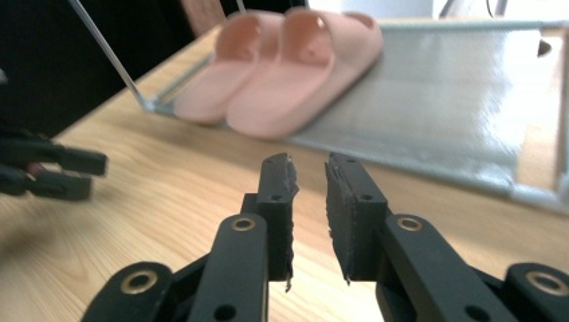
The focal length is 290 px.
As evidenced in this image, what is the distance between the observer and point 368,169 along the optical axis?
250 millimetres

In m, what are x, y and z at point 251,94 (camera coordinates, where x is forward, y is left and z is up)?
(0.318, 0.035, 0.072)

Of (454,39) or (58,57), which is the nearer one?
(454,39)

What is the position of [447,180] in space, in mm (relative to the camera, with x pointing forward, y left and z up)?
(221, -125, -15)

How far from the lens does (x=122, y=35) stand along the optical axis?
116.5 centimetres

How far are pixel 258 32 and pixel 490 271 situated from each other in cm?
36.5

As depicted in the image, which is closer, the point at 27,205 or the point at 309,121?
the point at 309,121

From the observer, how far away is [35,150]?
0.874 ft

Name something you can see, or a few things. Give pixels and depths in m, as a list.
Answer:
- slippers (295, 63): 0.350 m

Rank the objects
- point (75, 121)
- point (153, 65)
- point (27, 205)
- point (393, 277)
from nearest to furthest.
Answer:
point (393, 277), point (27, 205), point (75, 121), point (153, 65)

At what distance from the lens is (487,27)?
34.8 centimetres

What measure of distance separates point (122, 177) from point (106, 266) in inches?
4.54

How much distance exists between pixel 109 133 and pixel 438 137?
421mm

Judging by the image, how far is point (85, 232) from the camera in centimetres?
28.7

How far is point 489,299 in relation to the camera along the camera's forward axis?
4.8 cm

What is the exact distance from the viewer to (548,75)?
273 millimetres

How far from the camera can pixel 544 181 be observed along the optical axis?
202mm

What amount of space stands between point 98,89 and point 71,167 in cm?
105.0
